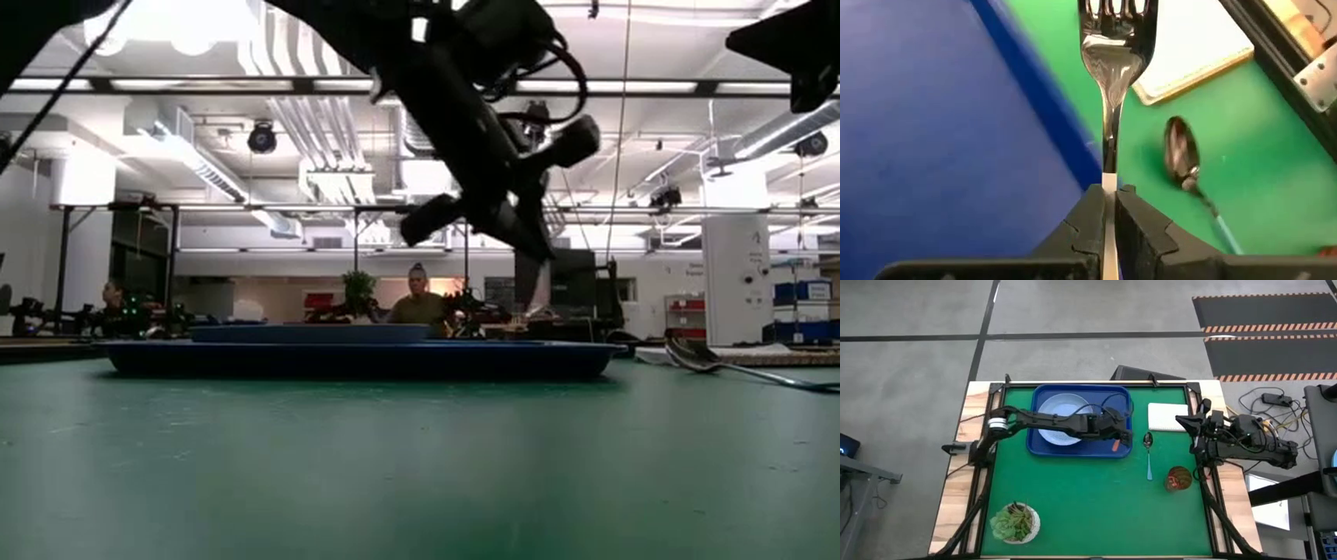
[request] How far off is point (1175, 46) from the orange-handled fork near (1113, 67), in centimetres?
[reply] 19.9 cm
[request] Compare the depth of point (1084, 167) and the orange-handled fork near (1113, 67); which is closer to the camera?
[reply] the orange-handled fork near (1113, 67)
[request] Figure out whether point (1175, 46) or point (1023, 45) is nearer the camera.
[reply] point (1023, 45)
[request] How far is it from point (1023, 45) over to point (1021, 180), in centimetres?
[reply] 10.1 cm
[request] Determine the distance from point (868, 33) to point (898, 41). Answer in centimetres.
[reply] 1.9 cm
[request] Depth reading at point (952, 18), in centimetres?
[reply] 22.2 cm
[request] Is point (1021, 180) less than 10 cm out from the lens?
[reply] no
